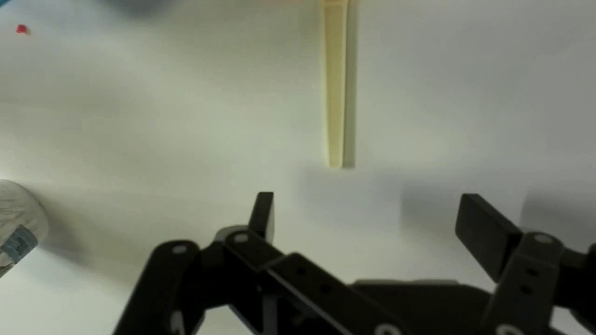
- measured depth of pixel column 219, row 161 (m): 0.216
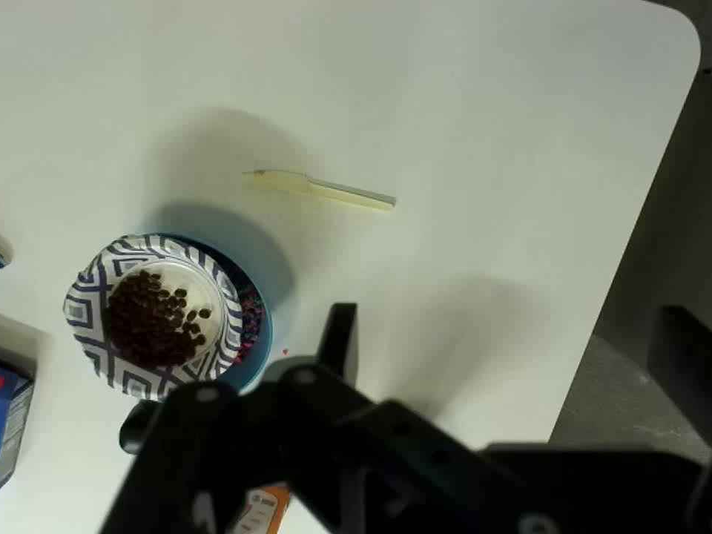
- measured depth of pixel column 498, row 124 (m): 0.504
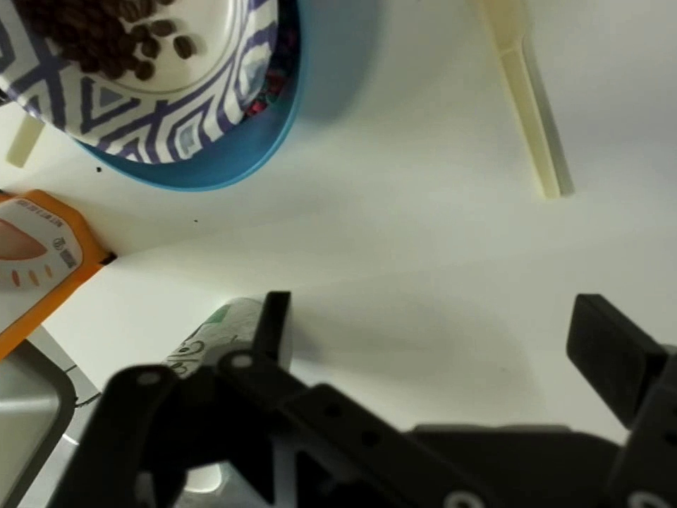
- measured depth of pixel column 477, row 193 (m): 0.302
